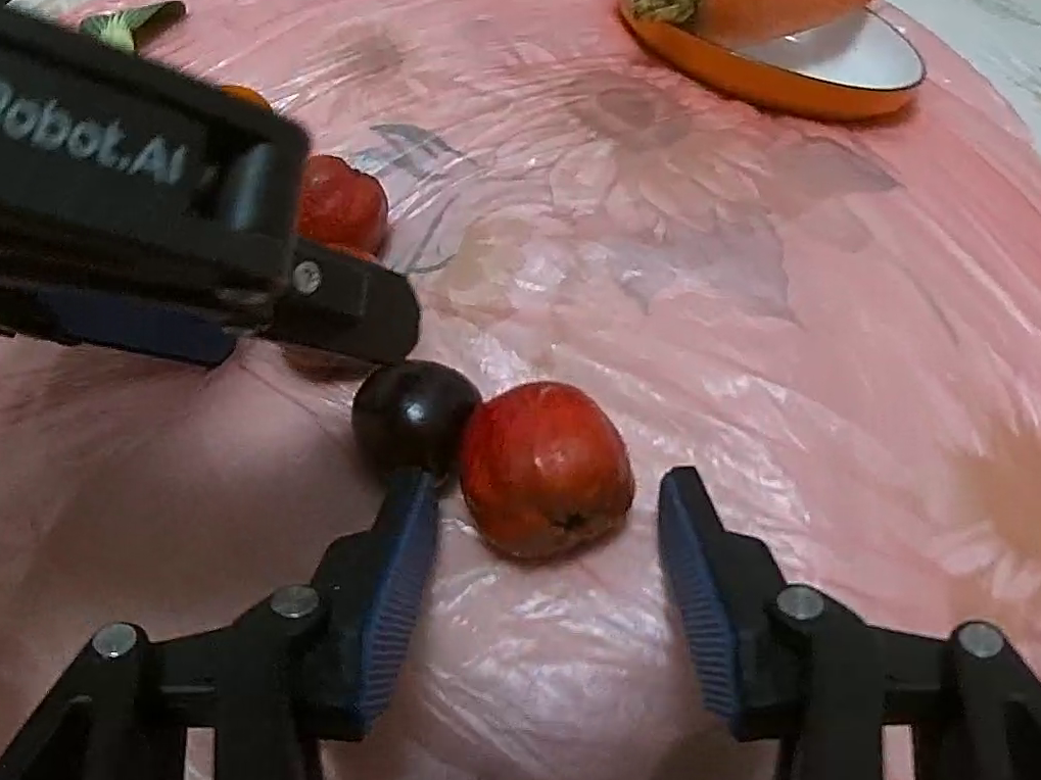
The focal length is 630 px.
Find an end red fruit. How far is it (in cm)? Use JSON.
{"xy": [548, 484], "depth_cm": 11.0}
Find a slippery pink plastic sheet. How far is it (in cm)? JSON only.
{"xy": [872, 329], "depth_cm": 16.7}
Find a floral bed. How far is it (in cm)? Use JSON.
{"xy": [986, 0], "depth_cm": 47.9}
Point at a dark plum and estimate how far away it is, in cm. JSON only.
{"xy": [413, 416], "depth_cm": 12.5}
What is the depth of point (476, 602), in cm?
11.4
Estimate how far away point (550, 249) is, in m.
0.176
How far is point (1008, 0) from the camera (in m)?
0.515
